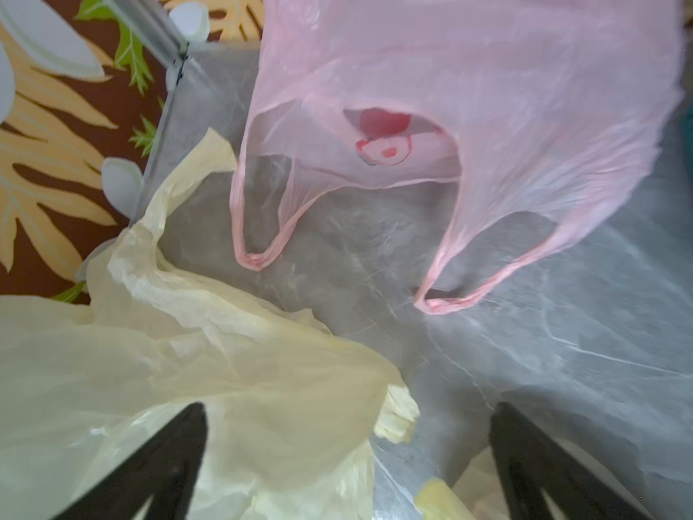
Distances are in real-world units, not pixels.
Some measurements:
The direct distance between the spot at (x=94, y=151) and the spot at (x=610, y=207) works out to 21.6 inches.
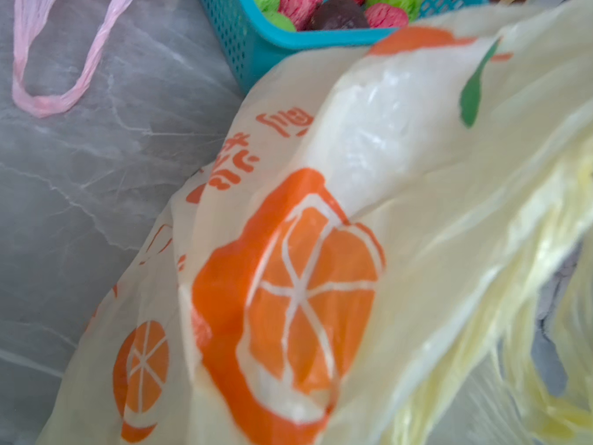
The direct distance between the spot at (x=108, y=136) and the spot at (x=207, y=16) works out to 7.8 inches.
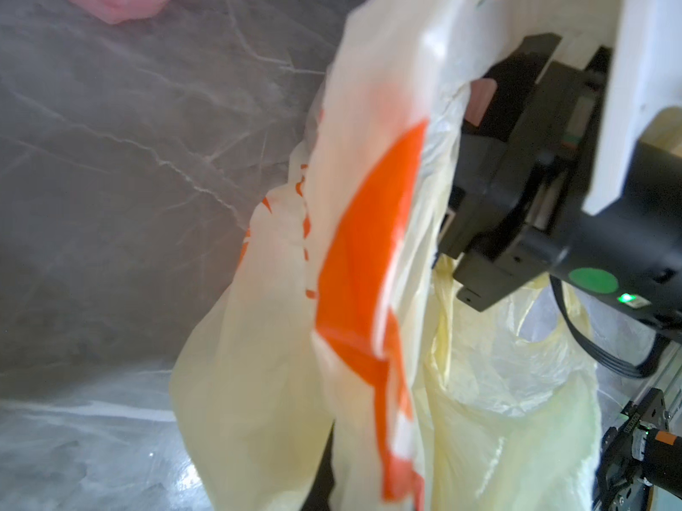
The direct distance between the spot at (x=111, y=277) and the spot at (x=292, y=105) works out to 5.0 inches.
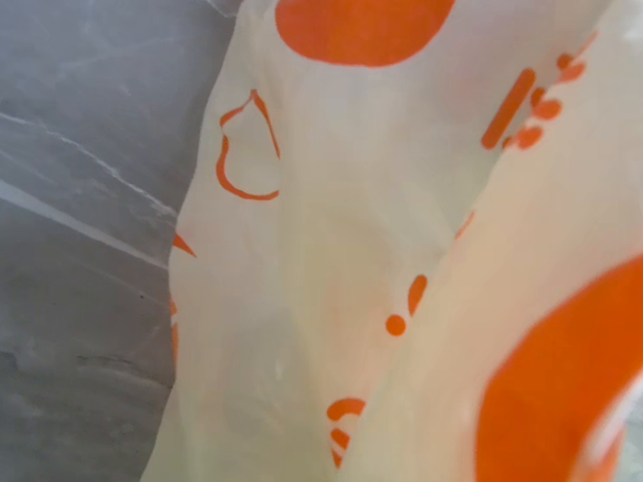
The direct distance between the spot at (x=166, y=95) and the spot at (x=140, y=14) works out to 1.1 inches.
